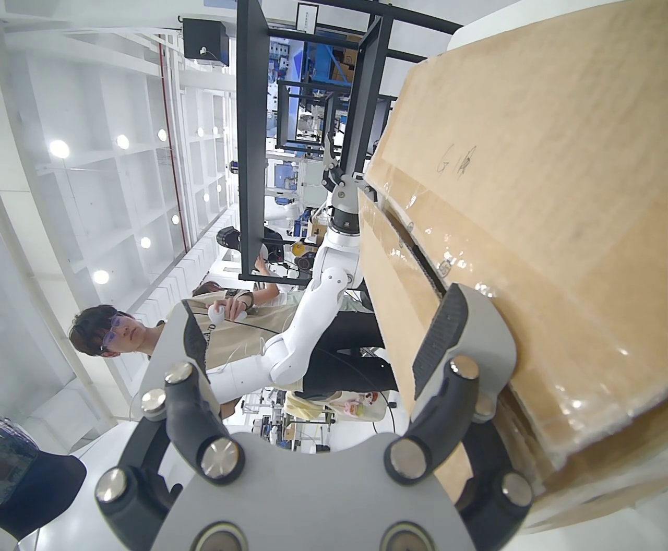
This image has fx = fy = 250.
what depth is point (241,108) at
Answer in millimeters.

Point (241,108) sits about 651mm away.

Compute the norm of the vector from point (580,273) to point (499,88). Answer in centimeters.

11cm or so.

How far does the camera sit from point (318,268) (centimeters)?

It's 51cm away.

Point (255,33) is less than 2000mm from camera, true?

yes

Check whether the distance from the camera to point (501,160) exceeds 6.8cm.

yes

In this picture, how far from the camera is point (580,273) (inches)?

It's roughly 3in from the lens.

